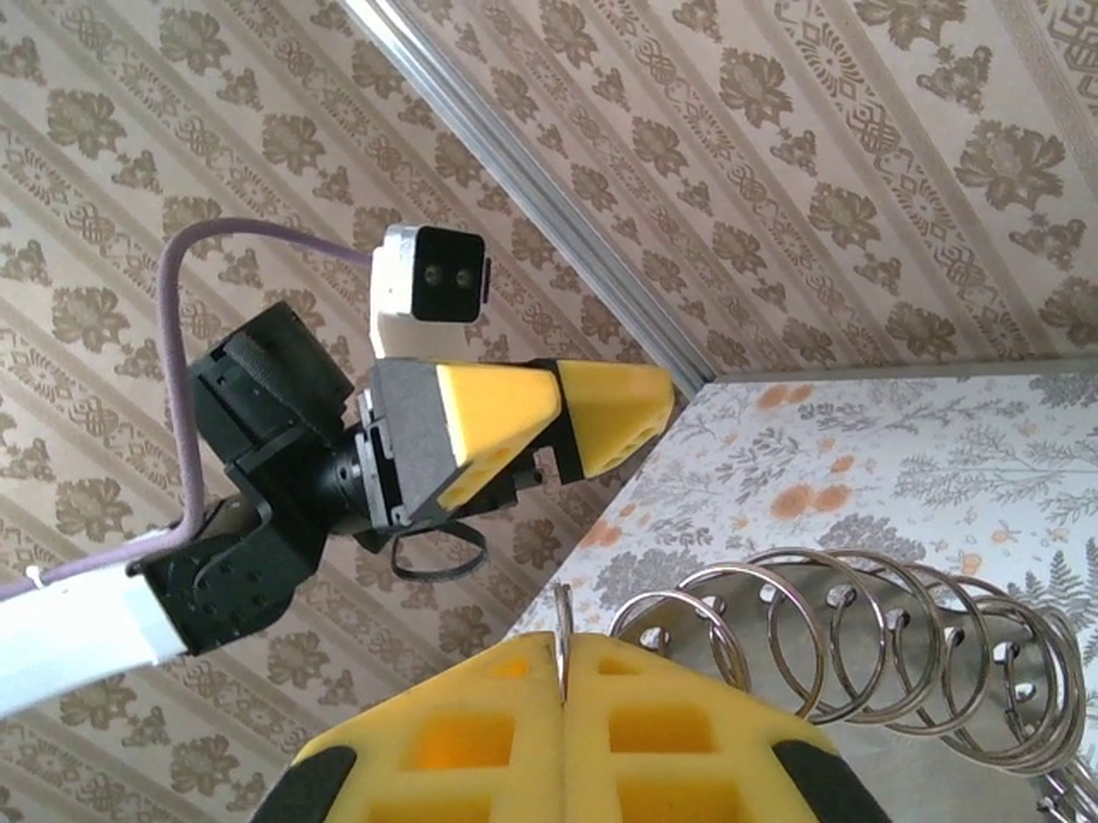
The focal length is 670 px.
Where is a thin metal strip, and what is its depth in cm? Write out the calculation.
Position in the image: (398, 35)
Opposite edges: (515, 201), (548, 173)
Size in the image = √((548 − 515)² + (201 − 173)²) = 43 px
Real size ≈ 5.3 cm
Depth = focal length × real size / size in the image = 670 × 5.3 / 43 = 82.6 cm
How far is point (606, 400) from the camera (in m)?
0.297
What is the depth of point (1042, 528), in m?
0.420
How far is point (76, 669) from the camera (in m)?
0.322
